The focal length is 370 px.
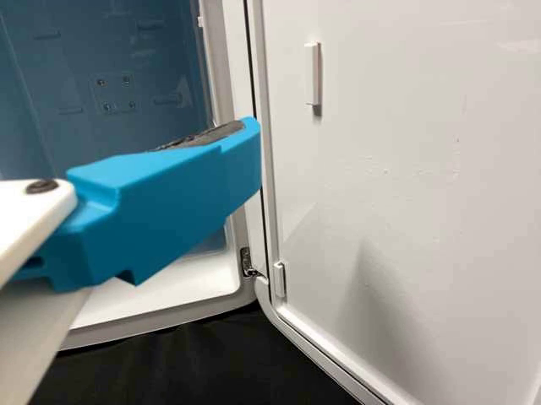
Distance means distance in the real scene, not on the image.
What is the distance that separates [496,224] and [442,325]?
0.071 meters

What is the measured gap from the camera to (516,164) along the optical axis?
14.8cm

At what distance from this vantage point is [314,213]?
261 millimetres

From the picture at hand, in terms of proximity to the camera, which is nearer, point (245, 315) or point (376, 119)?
point (376, 119)

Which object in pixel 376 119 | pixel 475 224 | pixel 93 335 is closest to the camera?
pixel 475 224

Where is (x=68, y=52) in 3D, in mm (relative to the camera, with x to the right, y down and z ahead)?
(-227, -173, 426)

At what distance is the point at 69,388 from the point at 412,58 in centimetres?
36.7

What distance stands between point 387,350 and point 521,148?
157mm

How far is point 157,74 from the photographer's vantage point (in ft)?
1.499

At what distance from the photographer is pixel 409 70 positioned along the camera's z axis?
0.171 meters

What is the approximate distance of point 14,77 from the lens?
0.418 m

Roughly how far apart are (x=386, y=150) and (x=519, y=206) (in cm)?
6.6

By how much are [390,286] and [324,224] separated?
59 mm

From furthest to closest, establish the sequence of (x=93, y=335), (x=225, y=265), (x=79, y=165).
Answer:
(x=79, y=165) → (x=225, y=265) → (x=93, y=335)

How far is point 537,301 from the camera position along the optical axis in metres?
0.158

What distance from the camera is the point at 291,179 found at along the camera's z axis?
0.269 metres

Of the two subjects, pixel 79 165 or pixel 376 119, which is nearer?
pixel 376 119

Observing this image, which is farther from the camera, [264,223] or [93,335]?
[93,335]

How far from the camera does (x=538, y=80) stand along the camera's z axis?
13.3 cm

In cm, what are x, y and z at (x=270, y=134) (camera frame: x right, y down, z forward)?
(0.2, -5.1, 27.1)

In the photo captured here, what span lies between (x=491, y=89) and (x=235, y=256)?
10.39 inches

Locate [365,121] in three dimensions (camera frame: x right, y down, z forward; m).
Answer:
(0.053, -0.045, 0.200)

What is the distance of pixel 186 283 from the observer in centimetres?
39.4
